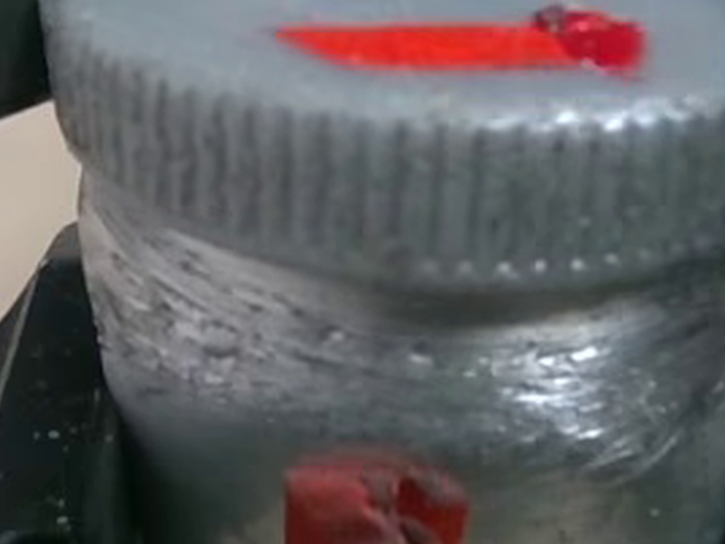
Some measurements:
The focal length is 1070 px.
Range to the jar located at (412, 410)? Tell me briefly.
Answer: The distance from the camera to the jar located at (412, 410) is 5.7 cm.
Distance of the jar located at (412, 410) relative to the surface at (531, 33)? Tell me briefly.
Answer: distance from the surface at (531, 33) to the jar located at (412, 410) is roughly 2.0 cm
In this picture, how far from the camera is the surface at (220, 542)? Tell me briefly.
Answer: From the lens, the surface at (220, 542) is about 6.6 cm away.
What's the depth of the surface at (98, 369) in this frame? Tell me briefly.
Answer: From the viewpoint of this photo, the surface at (98, 369) is 6.8 cm away.
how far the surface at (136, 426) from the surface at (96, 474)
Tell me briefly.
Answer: Measured in 3D, the distance from the surface at (136, 426) to the surface at (96, 474) is 0.4 cm.
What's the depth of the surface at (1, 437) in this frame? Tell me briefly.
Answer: Along the camera's viewing axis, the surface at (1, 437) is 6.4 cm out.
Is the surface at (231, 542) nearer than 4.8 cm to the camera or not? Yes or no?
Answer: no
